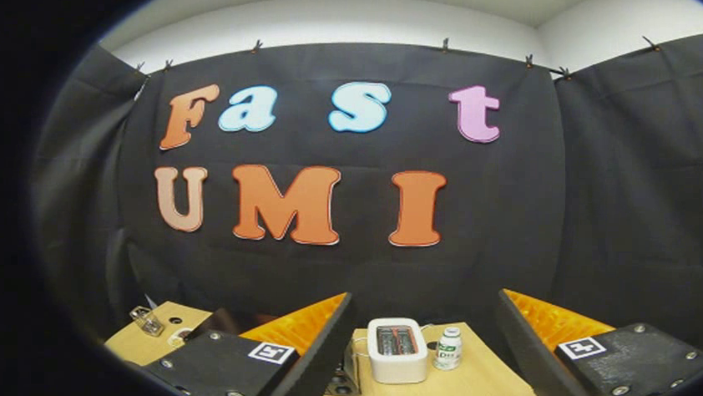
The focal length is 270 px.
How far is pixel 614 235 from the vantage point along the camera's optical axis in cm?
64.5

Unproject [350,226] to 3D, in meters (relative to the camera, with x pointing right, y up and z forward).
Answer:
(-0.006, -0.109, 0.911)

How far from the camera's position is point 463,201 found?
35.34 inches

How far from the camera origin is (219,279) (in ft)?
3.07

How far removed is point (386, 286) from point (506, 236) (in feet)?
1.62

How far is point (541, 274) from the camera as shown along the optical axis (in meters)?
0.88

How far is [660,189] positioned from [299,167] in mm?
1275

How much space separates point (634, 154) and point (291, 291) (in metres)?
1.40

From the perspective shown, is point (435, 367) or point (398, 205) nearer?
point (435, 367)

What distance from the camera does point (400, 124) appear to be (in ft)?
3.00

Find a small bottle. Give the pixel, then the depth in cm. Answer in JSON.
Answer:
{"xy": [449, 348], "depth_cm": 53.8}

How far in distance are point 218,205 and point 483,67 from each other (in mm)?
1218

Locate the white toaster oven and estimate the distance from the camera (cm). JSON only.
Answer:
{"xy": [397, 350], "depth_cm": 53.4}

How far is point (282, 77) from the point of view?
942 mm

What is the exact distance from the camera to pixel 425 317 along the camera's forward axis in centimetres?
88.6

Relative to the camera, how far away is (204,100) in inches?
37.53

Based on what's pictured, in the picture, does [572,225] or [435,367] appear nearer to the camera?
[435,367]

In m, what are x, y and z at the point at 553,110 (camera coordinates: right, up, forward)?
(0.862, 0.467, 0.913)
